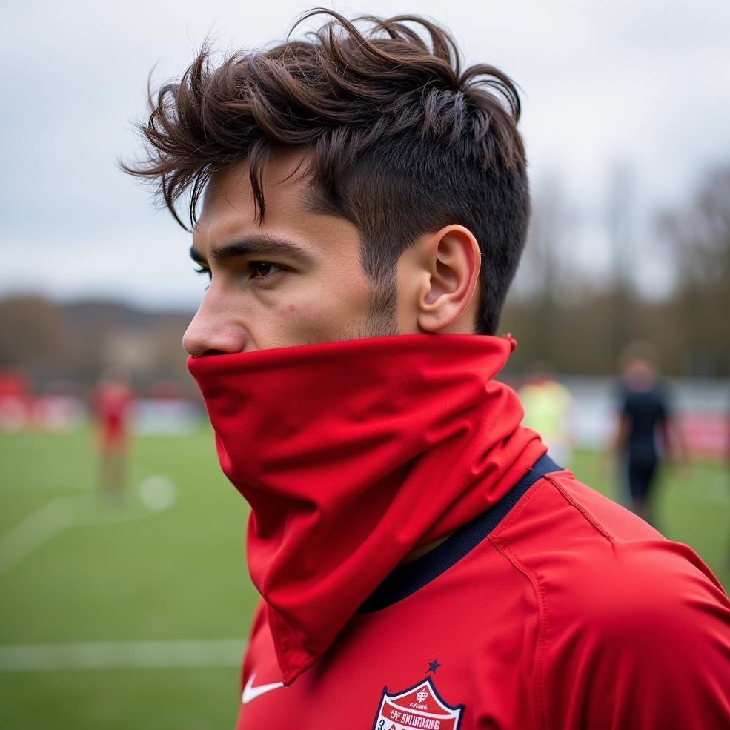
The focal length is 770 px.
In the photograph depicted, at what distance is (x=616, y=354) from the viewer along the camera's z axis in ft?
133

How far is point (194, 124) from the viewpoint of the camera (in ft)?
5.22

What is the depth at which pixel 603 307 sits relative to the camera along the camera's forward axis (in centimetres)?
4207

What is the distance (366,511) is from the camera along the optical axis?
56.8 inches

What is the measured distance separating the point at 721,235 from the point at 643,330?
7.65 meters

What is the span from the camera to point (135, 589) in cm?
889

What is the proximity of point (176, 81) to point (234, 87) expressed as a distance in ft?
0.87

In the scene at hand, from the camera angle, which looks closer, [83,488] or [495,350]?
[495,350]

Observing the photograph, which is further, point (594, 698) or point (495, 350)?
point (495, 350)

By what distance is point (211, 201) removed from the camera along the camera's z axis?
159cm

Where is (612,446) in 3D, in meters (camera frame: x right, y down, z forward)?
(3.16, 1.04, 9.85)

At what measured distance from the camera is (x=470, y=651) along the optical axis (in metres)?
1.28

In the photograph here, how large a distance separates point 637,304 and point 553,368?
5.57 m

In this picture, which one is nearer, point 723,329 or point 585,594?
point 585,594

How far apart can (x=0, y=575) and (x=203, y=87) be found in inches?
375

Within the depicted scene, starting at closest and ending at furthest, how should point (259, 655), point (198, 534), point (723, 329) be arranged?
point (259, 655)
point (198, 534)
point (723, 329)

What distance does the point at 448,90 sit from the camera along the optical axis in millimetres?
1665

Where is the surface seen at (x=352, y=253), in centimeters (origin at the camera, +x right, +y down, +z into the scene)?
(-2, -21, 146)

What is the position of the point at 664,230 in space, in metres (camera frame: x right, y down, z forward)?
(13.83, -6.20, 35.70)

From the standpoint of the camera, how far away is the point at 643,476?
31.3 feet

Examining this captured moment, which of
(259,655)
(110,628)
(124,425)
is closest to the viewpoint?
(259,655)

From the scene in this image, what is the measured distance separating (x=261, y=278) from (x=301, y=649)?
72 cm

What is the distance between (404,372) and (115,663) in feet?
19.6
